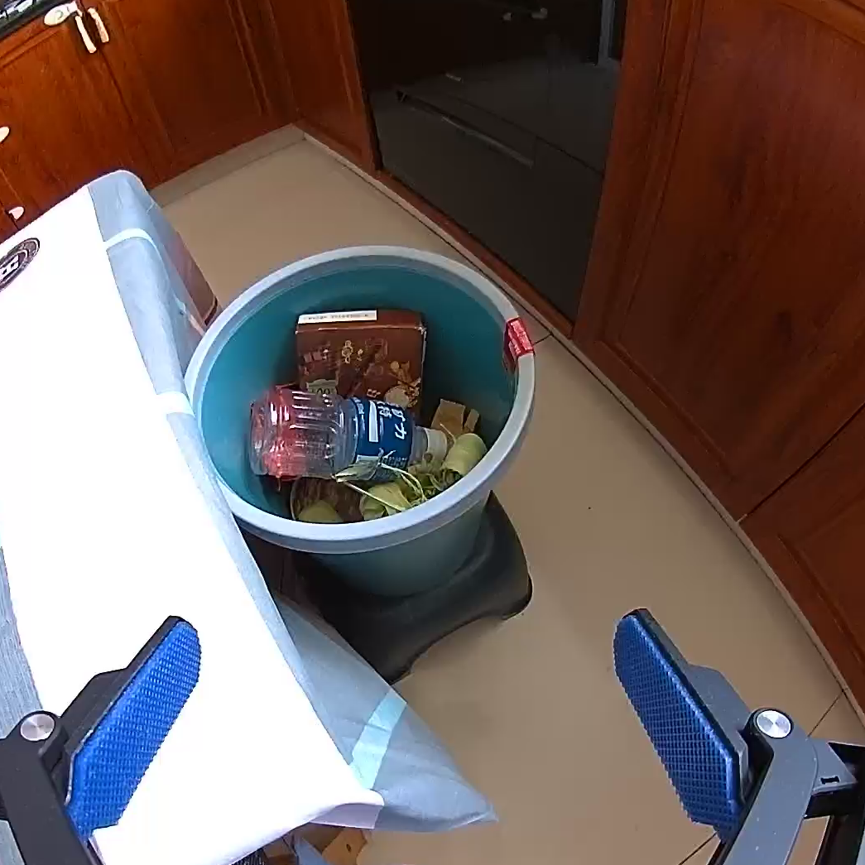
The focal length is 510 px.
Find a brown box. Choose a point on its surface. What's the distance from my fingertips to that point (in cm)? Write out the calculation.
Where the fingertips would meet: pixel (412, 617), depth: about 12.9 cm
Brown box: pixel (348, 353), depth: about 40.1 cm
Forward = object depth - fingertip depth = 40.1 - 12.9 = 27.2 cm
Right of the fingertips: about -4.9 cm
Down from the fingertips: about -13.7 cm
Straight-line distance = sqrt(forward^2 + right^2 + down^2) = sqrt(27.2^2 + (-4.9)^2 + (-13.7)^2) = 30.8 cm
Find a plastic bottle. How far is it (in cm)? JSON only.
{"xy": [301, 434], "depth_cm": 37.1}
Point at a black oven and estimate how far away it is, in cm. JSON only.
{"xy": [490, 61], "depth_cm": 47.7}
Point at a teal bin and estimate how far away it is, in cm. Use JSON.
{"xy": [333, 277], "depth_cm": 37.6}
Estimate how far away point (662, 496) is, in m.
0.709
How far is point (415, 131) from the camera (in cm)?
74.7
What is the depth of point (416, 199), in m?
0.914
